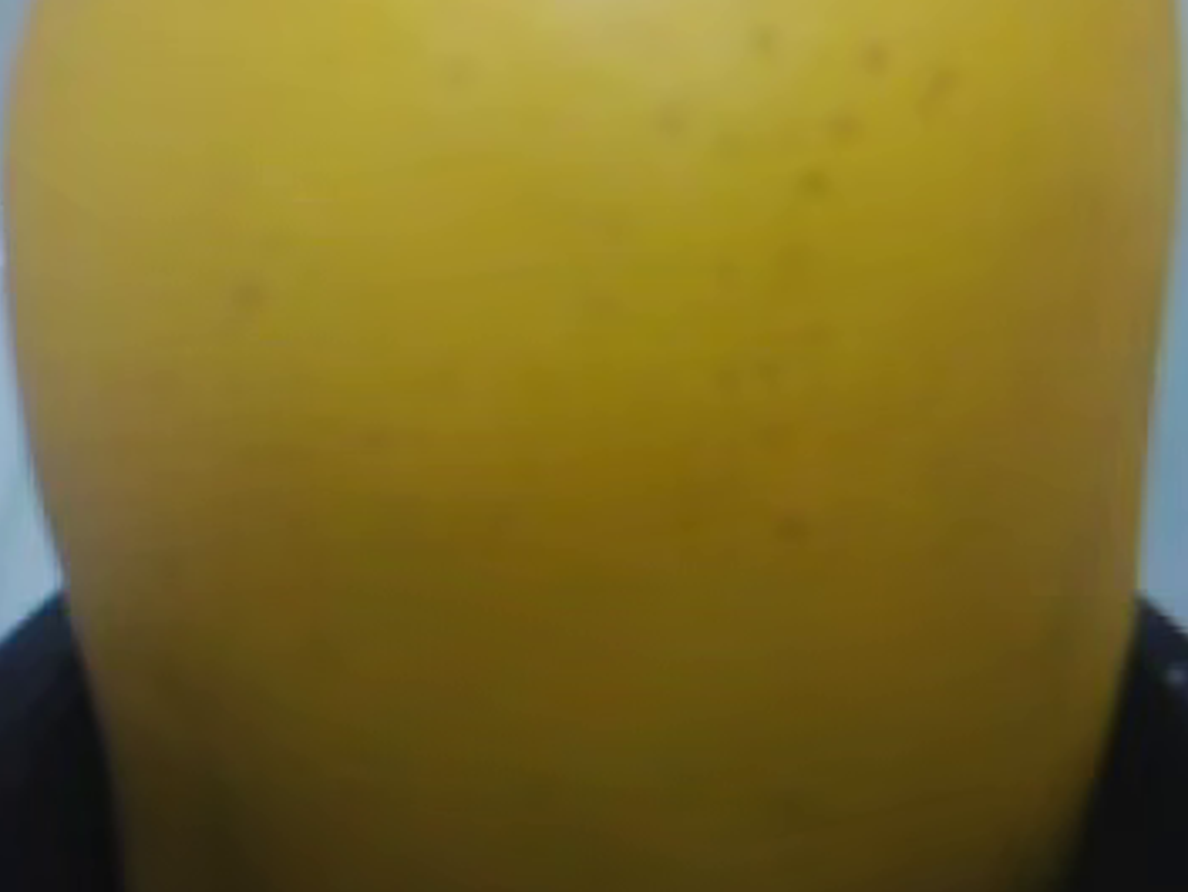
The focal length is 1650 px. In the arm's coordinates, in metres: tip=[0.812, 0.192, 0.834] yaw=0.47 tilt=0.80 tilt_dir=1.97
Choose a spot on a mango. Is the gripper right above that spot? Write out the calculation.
Mango: at (610, 328)
Where the gripper would land: (587, 669)
Offset right in the image ≈ -0.005 m
Offset up in the image ≈ 0.004 m
Image right, in the arm's axes = (cos(yaw), sin(yaw)) = (cos(0.47), sin(0.47)) = (0.892, 0.453)
Image up, in the arm's axes = (-sin(yaw), cos(yaw)) = (-0.453, 0.892)
Move = offset right * image right + offset up * image up = -0.005 * (0.892, 0.453) + 0.004 * (-0.453, 0.892) = (-0.006, 0.001) m
New position = tip + move = (0.812, 0.192) + (-0.006, 0.001) = (0.806, 0.193) m
Distance to move = sqrt((-0.006)^2 + 0.001^2) = 0.006 m
Lined up (within 0.02 m)? 0.006 < 0.02, so yes
